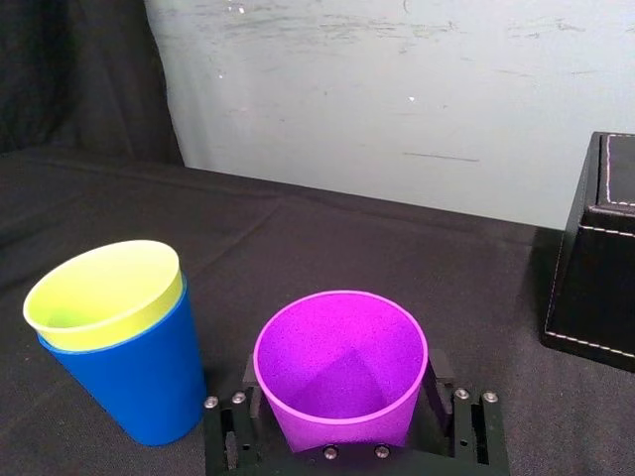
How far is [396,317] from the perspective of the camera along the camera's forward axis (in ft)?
0.550

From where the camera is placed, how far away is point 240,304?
294 millimetres

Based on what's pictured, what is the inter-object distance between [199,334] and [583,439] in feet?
0.755

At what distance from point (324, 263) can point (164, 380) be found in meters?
0.175

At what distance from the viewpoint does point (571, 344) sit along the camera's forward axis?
22.7 centimetres

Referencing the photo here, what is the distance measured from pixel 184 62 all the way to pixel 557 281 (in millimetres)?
827

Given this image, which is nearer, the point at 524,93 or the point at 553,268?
the point at 553,268

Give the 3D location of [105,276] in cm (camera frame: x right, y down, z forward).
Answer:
(-10.9, 1.6, 19.6)

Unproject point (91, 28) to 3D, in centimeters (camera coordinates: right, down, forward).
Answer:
(-41.5, -39.1, 69.9)

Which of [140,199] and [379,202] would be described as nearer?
[379,202]

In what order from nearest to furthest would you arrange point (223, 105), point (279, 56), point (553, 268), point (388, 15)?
point (553, 268), point (388, 15), point (279, 56), point (223, 105)

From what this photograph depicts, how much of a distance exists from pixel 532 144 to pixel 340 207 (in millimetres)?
327

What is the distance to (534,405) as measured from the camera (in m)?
0.206

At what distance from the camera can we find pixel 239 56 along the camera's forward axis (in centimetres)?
73.6

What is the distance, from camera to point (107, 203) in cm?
47.1

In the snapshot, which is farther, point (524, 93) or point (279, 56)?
point (279, 56)

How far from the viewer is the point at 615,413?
0.198 meters

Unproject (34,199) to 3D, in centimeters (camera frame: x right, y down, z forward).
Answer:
(-36.9, -5.7, 49.7)

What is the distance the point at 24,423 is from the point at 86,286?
10.3cm

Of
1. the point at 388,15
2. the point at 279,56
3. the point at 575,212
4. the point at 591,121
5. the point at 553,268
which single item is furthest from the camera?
the point at 279,56

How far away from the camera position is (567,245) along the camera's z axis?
0.783 ft

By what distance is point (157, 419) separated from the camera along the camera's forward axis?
7.46 inches

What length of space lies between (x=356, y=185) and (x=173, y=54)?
1.592 feet
